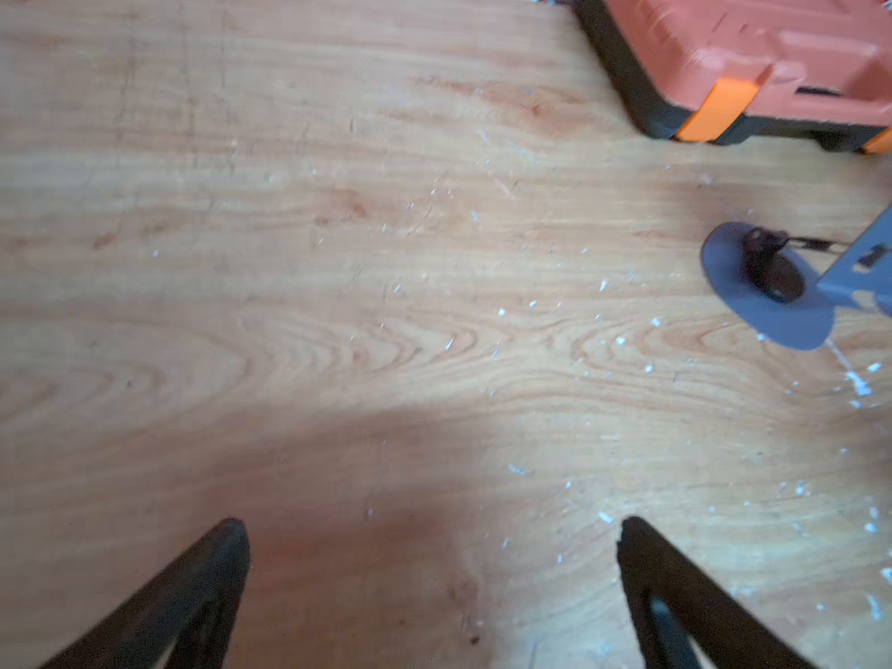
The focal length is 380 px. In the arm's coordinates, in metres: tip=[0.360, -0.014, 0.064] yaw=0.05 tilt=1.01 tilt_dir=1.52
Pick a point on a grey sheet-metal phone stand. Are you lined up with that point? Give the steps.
Grey sheet-metal phone stand: at (868, 261)
Where the gripper would land if it went straight down: (410, 544)
Gap right in the picture ≈ 0.209 m
Gap up in the picture ≈ 0.107 m
Picture right, in the arm's axes = (cos(yaw), sin(yaw)) = (cos(0.05), sin(0.05)) = (0.999, 0.050)
Picture up, in the arm's axes = (-sin(yaw), cos(yaw)) = (-0.050, 0.999)
Move = gap right · picture right + gap up · picture up = 0.209 · (0.999, 0.050) + 0.107 · (-0.050, 0.999) = (0.203, 0.117) m
Goal = tip + move = (0.360, -0.014) + (0.203, 0.117) = (0.563, 0.103) m
Distance to move = √(0.203² + 0.117²) = 0.234 m
Lined up (within 0.02 m)? 0.234 ≥ 0.02, so no
